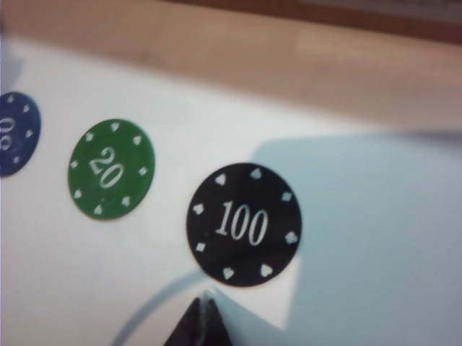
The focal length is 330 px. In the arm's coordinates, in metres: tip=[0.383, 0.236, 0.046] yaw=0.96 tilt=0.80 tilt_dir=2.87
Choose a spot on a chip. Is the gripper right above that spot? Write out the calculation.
Chip: at (245, 224)
Spot straight below the gripper: (220, 293)
Error right in the image ≈ 0.009 m
Error up in the image ≈ 0.022 m
Image right, in the arm's axes = (cos(yaw), sin(yaw)) = (cos(0.96), sin(0.96)) = (0.574, 0.819)
Image up, in the arm's axes = (-sin(yaw), cos(yaw)) = (-0.819, 0.574)
Move = error right × image right + error up × image up = 0.009 × (0.574, 0.819) + 0.022 × (-0.819, 0.574) = (-0.013, 0.020) m
New position = tip + move = (0.383, 0.236) + (-0.013, 0.020) = (0.370, 0.256) m
Distance to move = √((-0.013)² + 0.020²) = 0.024 m
Lined up (within 0.02 m)? 0.024 ≥ 0.02, so no
